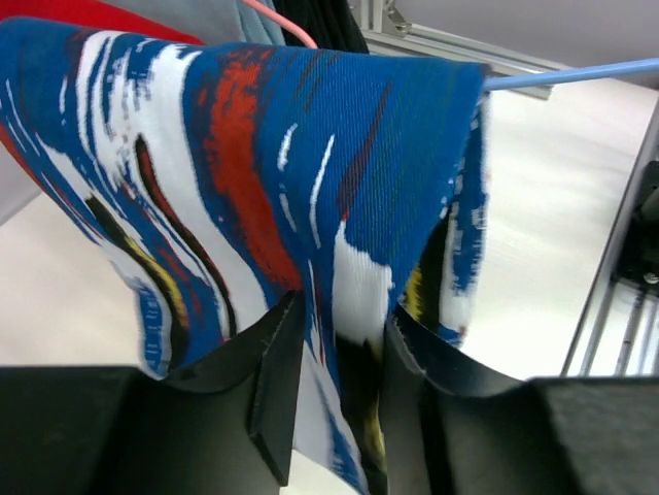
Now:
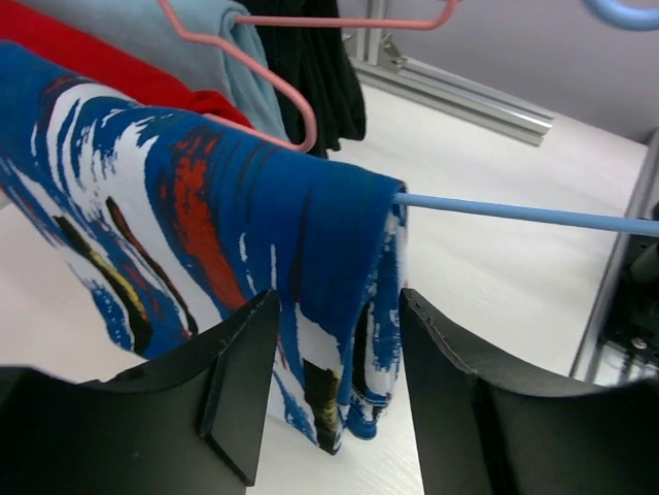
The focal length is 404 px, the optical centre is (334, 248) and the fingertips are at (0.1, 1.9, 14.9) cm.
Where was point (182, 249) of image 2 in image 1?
[211, 185]
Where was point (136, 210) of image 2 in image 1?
[166, 144]
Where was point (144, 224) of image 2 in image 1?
[173, 163]
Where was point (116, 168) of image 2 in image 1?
[152, 91]
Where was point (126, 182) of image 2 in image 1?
[160, 104]
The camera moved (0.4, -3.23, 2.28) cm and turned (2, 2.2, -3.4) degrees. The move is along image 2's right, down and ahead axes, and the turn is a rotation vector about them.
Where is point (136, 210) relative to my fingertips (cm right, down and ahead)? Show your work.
In image 1: (166, 144)
Lens distortion: small
With the camera's turn undone = (166, 144) rotated by (-2, -2.2, 3.4) degrees = (155, 147)
Parallax in y = 147 - 210 = -63 px
Pixels from centre = 147 - 248 = -101 px
Depth = (focal length * move down - pixels from centre * move ahead) / parallax = (404 * (-3.23) - (-101) * 2.28) / (-63) = (-1304.92 - (-230.28)) / (-63) = -1074.64 / (-63) = 17.1 cm
Right of the camera = (x - centre x) * depth / focal length = (136 - 334) * 17.1 / 404 = -8.4 cm
Down from the camera = (y - centre y) * depth / focal length = (210 - 248) * 17.1 / 404 = -1.6 cm
Offset = (right, down, depth) - fingertips = (-8.4, -1.6, 17.1) - (0.1, 1.9, 14.9) = (-8.5, -3.5, 2.2) cm
Between the fingers? no
